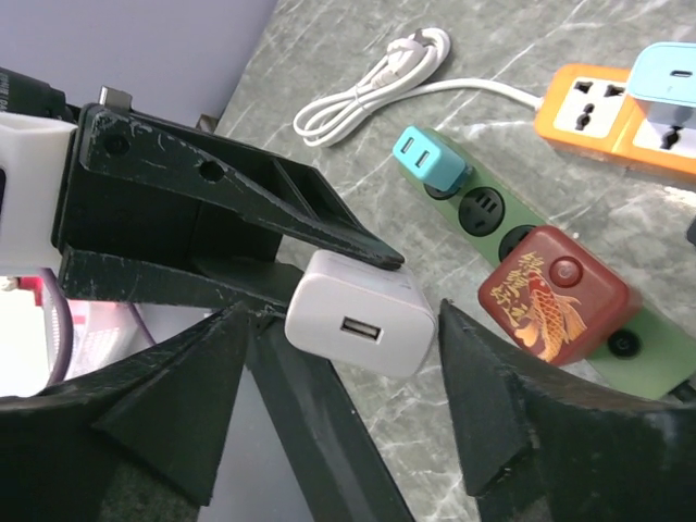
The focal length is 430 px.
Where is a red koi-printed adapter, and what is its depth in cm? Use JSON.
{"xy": [552, 291], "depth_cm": 20.9}
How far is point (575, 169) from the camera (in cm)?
29.7
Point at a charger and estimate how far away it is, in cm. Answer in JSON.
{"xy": [359, 315], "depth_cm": 13.3}
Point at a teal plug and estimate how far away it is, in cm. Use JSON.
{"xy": [427, 158], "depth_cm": 29.2}
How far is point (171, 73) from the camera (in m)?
0.638
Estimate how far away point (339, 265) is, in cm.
14.7
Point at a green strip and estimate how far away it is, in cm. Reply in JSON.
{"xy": [489, 212], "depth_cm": 30.5}
